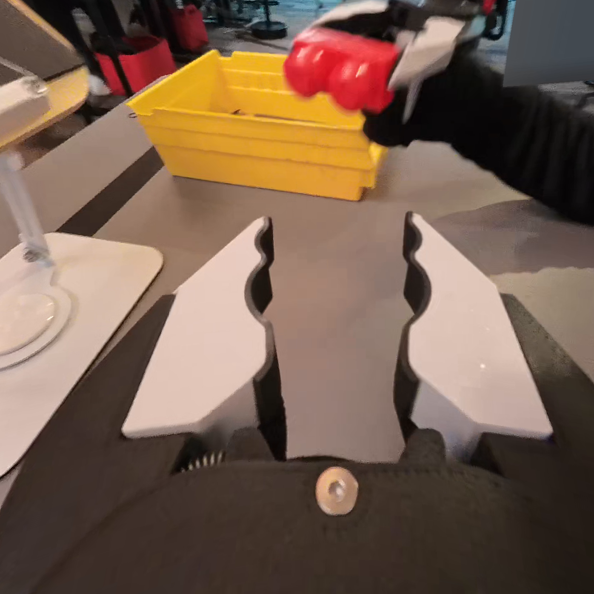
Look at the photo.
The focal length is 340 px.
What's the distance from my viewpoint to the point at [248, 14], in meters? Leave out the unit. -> 3.512
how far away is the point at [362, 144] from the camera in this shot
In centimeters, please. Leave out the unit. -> 33.4
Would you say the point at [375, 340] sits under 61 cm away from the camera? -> yes
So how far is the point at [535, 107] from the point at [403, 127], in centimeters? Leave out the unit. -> 14.1
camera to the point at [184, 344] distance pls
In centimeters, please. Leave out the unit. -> 8.3
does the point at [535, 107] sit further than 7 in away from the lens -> yes
